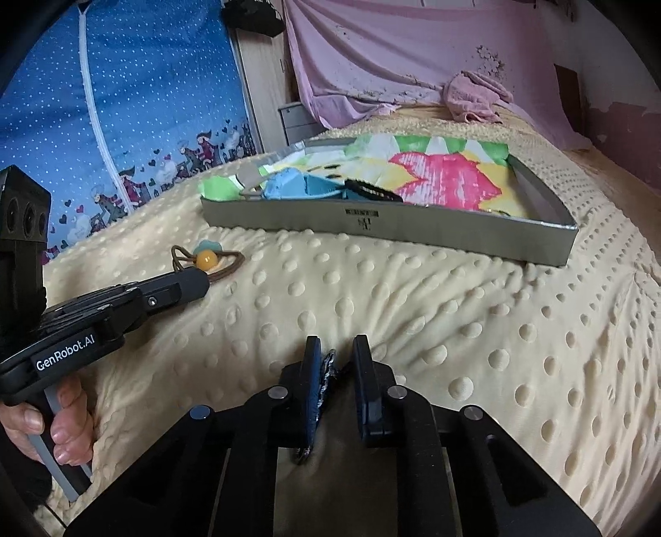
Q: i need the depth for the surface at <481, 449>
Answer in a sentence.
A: From the viewpoint of this photo, the surface at <481, 449> is 4.8 centimeters away.
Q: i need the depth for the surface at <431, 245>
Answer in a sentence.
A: From the viewpoint of this photo, the surface at <431, 245> is 16.5 centimeters away.
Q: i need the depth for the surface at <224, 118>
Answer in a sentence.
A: From the viewpoint of this photo, the surface at <224, 118> is 87.6 centimeters away.
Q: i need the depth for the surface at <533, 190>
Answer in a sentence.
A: From the viewpoint of this photo, the surface at <533, 190> is 20.1 centimeters away.
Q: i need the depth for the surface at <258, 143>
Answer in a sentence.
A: From the viewpoint of this photo, the surface at <258, 143> is 119.2 centimeters away.
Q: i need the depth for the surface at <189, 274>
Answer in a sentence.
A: From the viewpoint of this photo, the surface at <189, 274> is 13.2 centimeters away.
